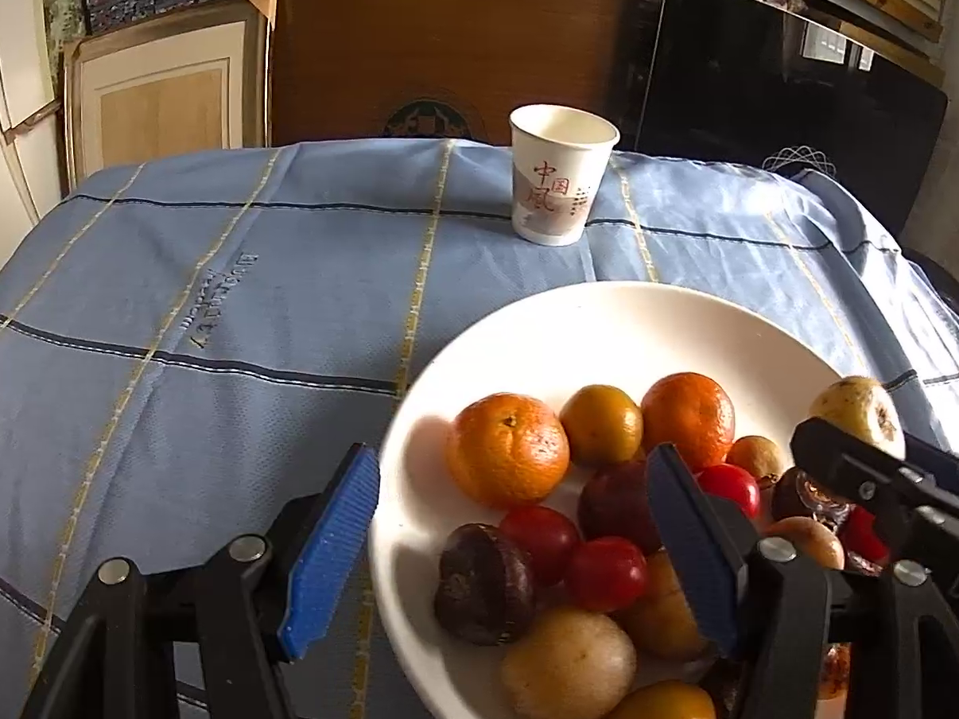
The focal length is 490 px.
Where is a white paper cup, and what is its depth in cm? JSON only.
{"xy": [560, 145], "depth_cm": 28.6}
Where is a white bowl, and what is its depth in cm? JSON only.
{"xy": [556, 342], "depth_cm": 24.5}
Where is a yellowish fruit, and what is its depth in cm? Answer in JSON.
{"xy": [856, 403], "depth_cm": 13.6}
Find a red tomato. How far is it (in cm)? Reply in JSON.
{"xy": [604, 579], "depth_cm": 14.1}
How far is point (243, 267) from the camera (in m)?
0.29
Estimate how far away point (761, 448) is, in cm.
20.0
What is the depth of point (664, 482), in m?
0.10
